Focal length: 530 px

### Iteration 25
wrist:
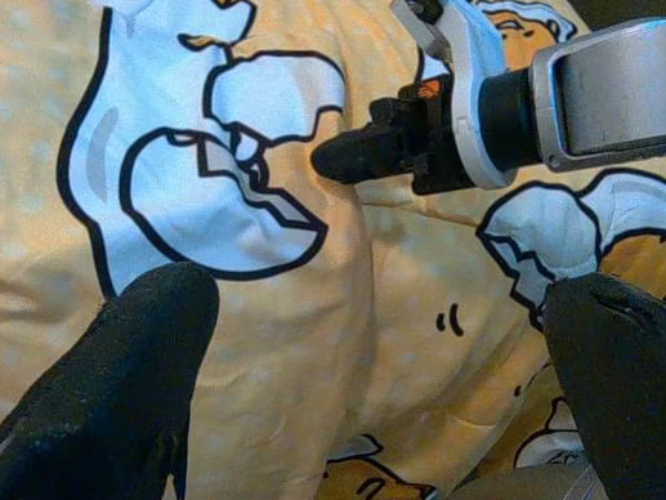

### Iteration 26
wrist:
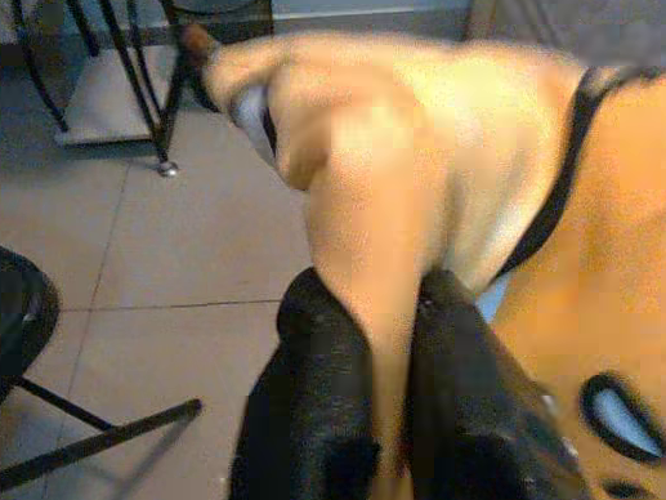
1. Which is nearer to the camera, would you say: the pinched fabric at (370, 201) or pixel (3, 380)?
pinched fabric at (370, 201)
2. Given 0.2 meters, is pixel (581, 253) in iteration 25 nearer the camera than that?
No.
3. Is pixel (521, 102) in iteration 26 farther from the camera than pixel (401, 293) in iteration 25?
No.
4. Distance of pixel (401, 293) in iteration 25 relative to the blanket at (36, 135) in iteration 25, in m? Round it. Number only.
0.24
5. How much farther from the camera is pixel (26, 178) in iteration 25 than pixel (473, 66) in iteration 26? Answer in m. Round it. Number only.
0.16
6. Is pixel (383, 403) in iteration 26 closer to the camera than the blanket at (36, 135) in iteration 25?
Yes.
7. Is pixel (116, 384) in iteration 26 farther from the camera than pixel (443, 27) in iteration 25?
Yes.
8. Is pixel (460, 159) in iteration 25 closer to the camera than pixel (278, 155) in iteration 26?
No.
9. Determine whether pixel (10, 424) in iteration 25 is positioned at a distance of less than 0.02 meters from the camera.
No.
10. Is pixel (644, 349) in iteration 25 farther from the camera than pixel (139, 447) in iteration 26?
No.
